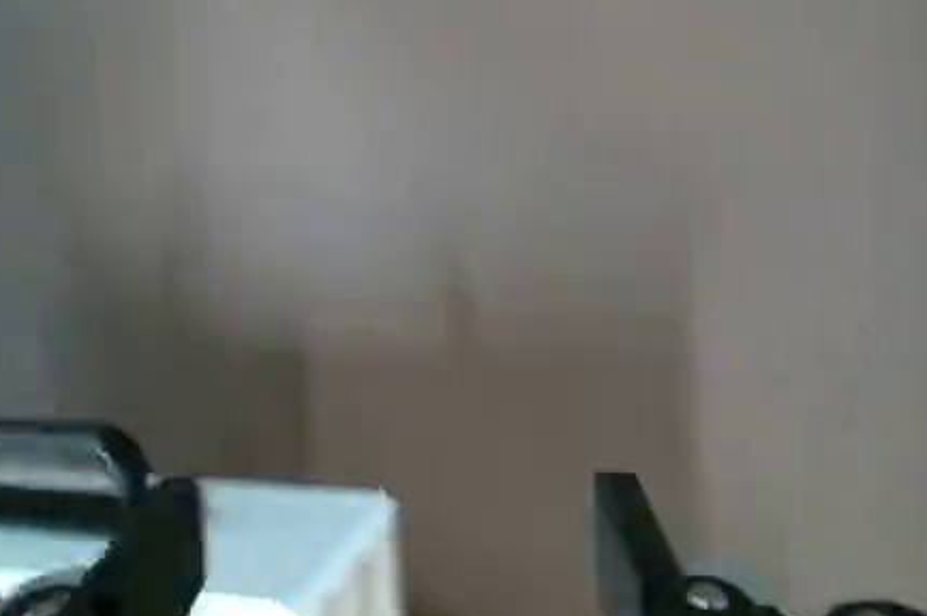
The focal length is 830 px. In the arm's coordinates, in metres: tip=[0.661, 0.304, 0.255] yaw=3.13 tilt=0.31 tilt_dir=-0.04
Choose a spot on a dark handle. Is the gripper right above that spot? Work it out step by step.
Dark handle: at (93, 439)
Where the gripper would land: (596, 263)
Offset right in the picture ≈ -0.164 m
Offset up in the picture ≈ -0.048 m
Picture right, in the arm's axes = (cos(yaw), sin(yaw)) = (cos(3.13), sin(3.13)) = (-1.000, 0.012)
Picture up, in the arm's axes = (-sin(yaw), cos(yaw)) = (-0.012, -1.000)
Move = offset right · picture right + offset up · picture up = -0.164 · (-1.000, 0.012) + (-0.048) · (-0.012, -1.000) = (0.165, 0.046) m
New position = tip + move = (0.661, 0.304) + (0.165, 0.046) = (0.826, 0.350) m
Distance to move = √(0.165² + 0.046²) = 0.171 m
Lined up (within 0.02 m)? 0.171 ≥ 0.02, so no
